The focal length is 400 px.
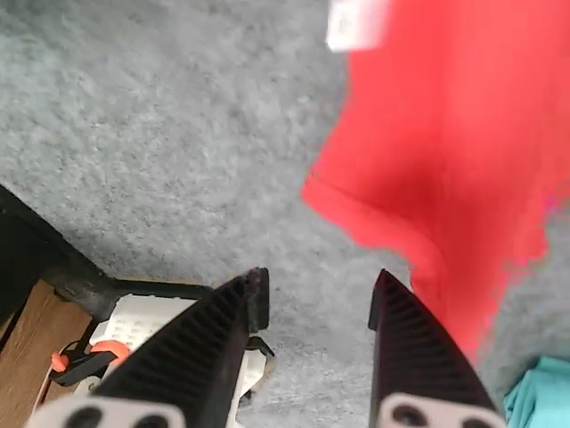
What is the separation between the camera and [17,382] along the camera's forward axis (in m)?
0.232

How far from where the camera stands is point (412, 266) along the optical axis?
7.94 inches

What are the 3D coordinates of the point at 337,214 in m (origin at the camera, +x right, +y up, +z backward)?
(0.021, 0.000, -0.188)

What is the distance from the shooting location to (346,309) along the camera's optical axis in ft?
0.752

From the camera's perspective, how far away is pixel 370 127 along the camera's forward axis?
15.9 cm

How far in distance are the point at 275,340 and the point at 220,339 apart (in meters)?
0.165

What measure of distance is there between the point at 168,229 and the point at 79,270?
0.225 ft

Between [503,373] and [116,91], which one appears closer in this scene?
[116,91]

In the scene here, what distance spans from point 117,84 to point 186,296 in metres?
0.126

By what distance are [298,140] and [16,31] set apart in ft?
0.381

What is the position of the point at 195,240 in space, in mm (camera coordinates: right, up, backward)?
(-52, -14, -210)

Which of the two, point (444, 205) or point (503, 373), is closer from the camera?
point (444, 205)

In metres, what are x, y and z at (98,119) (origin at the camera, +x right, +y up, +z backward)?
(-0.084, 0.040, -0.172)

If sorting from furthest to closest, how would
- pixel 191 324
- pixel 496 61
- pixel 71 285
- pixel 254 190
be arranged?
1. pixel 71 285
2. pixel 254 190
3. pixel 496 61
4. pixel 191 324

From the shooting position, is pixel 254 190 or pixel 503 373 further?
pixel 503 373

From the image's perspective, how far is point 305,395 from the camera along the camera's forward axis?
0.297 meters

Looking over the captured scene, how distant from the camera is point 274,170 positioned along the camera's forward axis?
177 millimetres

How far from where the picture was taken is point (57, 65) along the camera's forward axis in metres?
0.159

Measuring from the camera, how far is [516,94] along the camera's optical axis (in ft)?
0.467

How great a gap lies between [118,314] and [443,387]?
204 millimetres

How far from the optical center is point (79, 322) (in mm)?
262

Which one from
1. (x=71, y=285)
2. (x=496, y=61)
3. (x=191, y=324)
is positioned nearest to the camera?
(x=191, y=324)

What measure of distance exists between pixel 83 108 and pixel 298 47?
0.095 metres
